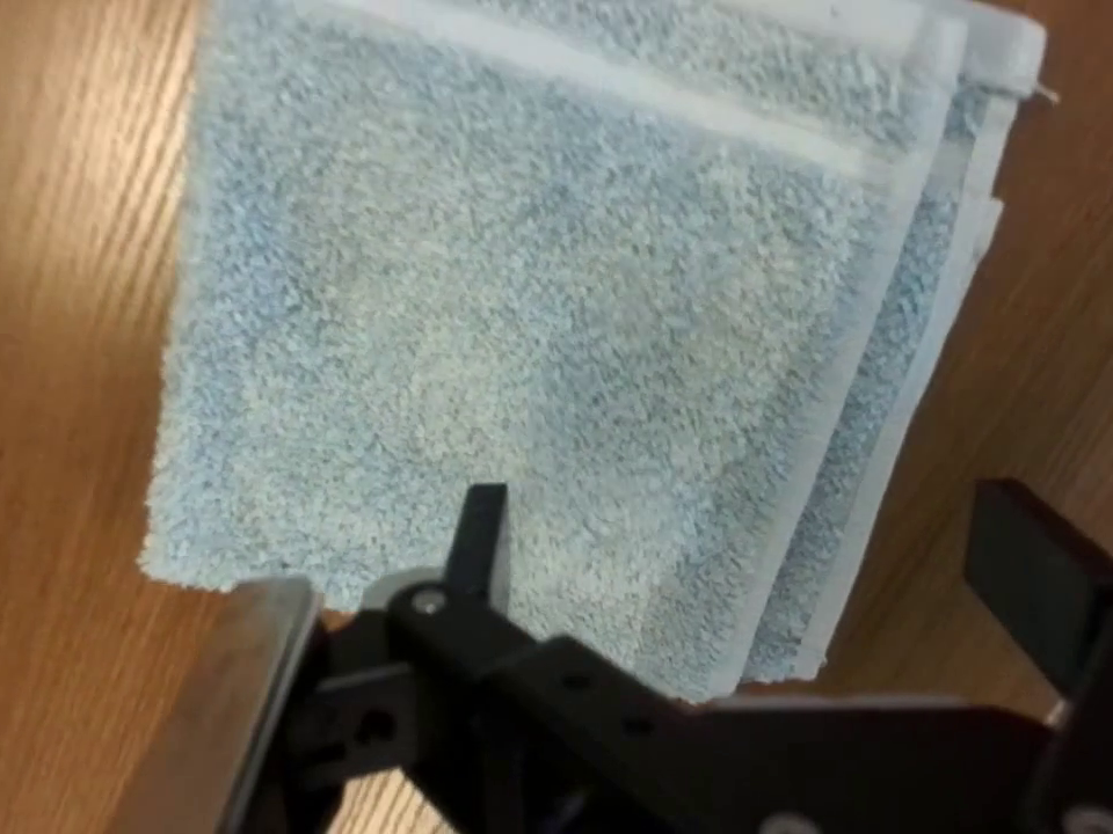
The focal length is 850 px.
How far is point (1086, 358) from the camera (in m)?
0.23
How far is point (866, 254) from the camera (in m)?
0.20
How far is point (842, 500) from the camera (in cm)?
23.2
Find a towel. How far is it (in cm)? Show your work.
Position in the image: (542, 233)
Opposite edges: (185, 214), (857, 365)
Apparent size = √((857 − 185)² + (365 − 214)²) = 689 px
Actual size ≈ 16.1 cm
Distance = focal length × actual size / apparent size = 850 × 16.1 / 689 = 19.9 cm
